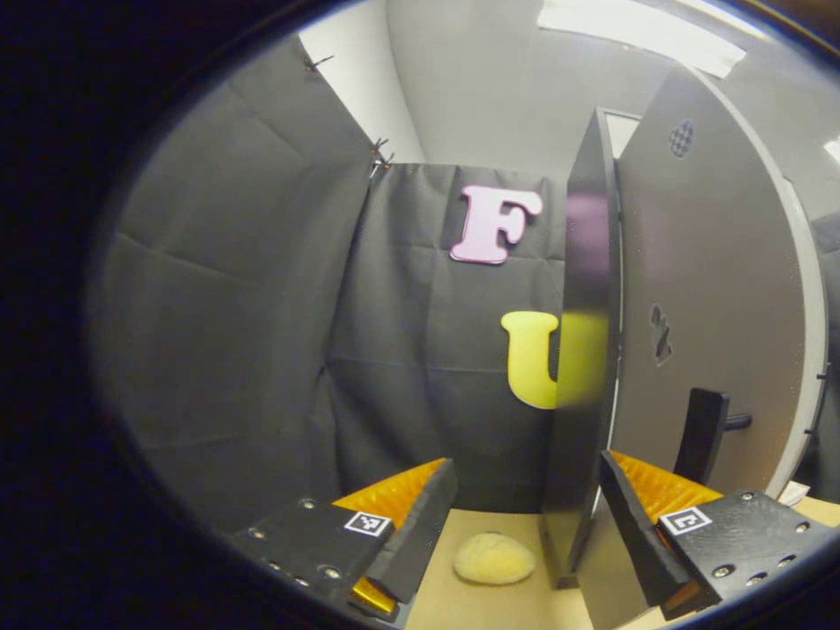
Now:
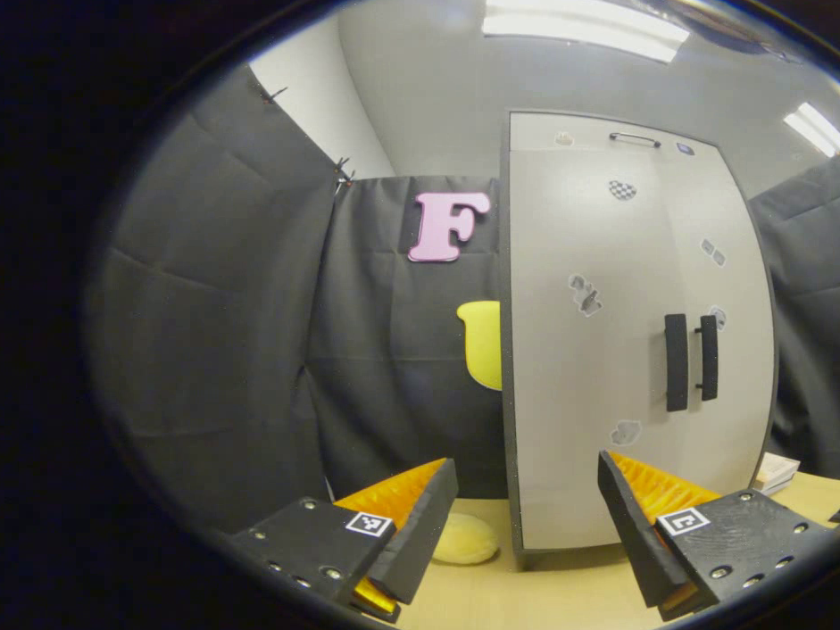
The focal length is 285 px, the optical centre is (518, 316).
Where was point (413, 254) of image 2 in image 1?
[456, 252]
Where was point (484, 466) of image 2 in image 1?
[517, 482]
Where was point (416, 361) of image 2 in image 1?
[453, 372]
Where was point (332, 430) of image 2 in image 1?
[351, 439]
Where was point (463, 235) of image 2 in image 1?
[512, 236]
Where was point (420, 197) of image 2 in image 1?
[467, 190]
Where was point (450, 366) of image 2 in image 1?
[490, 379]
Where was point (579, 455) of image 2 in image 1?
hidden
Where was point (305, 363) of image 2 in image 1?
[325, 364]
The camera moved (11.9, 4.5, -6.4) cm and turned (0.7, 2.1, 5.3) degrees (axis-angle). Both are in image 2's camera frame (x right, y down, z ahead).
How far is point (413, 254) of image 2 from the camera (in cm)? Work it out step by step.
Match in image 1: (456, 252)
Lens distortion: too large to triangulate
Depth ≈ 91.8 cm
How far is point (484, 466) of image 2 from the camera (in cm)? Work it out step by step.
Match in image 1: (517, 482)
Lens distortion: too large to triangulate
Depth ≈ 77.7 cm
